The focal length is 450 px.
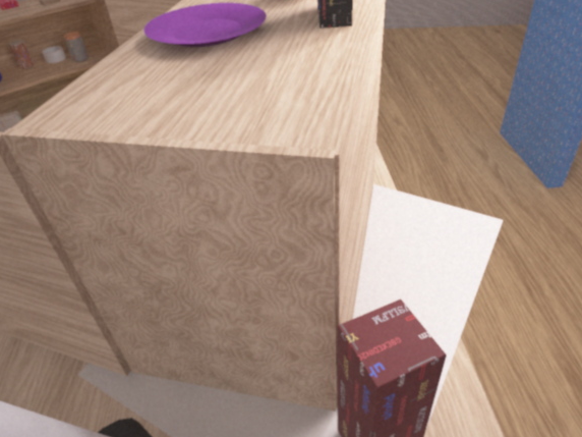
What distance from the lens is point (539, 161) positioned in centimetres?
217.1

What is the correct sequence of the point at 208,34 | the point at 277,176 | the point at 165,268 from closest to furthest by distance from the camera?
1. the point at 277,176
2. the point at 165,268
3. the point at 208,34

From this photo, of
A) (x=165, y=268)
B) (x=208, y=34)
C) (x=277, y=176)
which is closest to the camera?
(x=277, y=176)

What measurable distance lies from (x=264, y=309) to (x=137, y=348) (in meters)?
0.221

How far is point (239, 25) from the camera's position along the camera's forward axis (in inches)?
21.55

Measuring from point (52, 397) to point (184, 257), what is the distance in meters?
0.349

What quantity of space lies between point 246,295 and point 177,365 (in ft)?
0.664

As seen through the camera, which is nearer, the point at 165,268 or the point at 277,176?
the point at 277,176

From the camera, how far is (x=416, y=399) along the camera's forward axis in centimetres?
41.8

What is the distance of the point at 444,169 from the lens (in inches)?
90.96

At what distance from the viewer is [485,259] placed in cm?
75.0

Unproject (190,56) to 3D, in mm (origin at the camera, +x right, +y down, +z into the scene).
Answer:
(-109, -176, 494)

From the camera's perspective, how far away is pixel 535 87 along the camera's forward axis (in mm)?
2137

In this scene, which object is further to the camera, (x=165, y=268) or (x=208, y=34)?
(x=208, y=34)

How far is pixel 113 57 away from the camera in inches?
19.99

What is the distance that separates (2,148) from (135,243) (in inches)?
5.51

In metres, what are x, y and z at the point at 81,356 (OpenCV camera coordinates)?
(-0.295, 0.193, 0.641)

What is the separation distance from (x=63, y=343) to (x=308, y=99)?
496 millimetres

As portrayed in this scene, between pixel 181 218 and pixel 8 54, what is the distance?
235.5cm

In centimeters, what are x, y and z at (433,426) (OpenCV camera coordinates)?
(17.4, 25.2, 55.4)

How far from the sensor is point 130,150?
365 mm

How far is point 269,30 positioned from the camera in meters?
0.541
